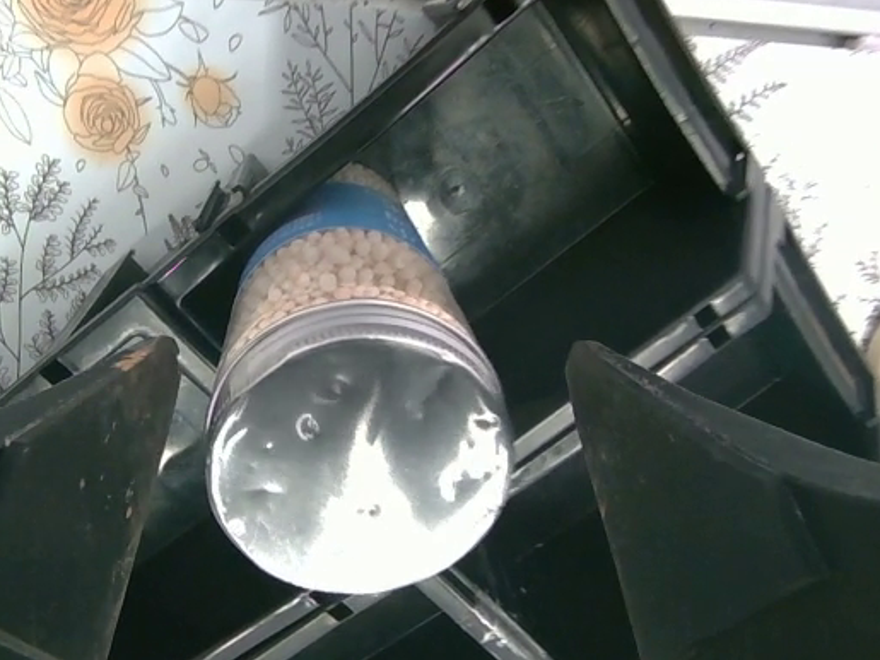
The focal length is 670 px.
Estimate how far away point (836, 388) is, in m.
0.257
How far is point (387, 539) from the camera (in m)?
0.124
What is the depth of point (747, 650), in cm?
8.0
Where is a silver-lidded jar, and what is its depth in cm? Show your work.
Pixel: (363, 445)
Edge pixels: (207, 470), (468, 328)
Apparent span = √((468 - 207)² + (470 - 328)²) = 297 px
Real span ≈ 5.4 cm
Depth = focal length × real span / apparent span = 670 × 5.4 / 297 = 12.2 cm
